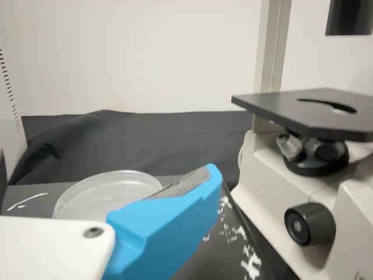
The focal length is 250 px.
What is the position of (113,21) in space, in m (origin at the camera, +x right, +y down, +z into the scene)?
(-0.244, -0.392, 0.850)

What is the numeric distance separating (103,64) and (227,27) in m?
0.443

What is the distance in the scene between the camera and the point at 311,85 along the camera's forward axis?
87.6 centimetres

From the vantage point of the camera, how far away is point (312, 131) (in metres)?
0.234

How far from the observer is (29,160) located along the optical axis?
54.9cm

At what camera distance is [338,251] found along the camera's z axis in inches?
9.85

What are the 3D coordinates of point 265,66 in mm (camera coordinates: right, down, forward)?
(128, -118, 416)

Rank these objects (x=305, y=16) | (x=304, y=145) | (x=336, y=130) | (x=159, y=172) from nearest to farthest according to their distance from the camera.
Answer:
1. (x=336, y=130)
2. (x=304, y=145)
3. (x=159, y=172)
4. (x=305, y=16)

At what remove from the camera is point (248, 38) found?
2.851 feet

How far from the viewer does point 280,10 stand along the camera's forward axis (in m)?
0.388

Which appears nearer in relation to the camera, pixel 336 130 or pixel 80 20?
pixel 336 130

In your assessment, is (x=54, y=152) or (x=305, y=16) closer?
(x=54, y=152)

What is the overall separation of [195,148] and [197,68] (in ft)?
1.269

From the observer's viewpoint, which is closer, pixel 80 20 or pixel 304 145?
pixel 304 145

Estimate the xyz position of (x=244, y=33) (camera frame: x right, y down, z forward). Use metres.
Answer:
(0.194, -0.358, 0.864)

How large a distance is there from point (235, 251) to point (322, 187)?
14.5cm

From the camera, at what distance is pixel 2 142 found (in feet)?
1.614

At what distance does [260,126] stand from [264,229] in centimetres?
14.5

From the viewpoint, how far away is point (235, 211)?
0.743 ft

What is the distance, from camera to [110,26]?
0.856 m

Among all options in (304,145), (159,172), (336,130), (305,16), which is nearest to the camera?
(336,130)

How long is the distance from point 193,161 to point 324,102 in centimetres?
30.2

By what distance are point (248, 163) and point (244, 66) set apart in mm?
593
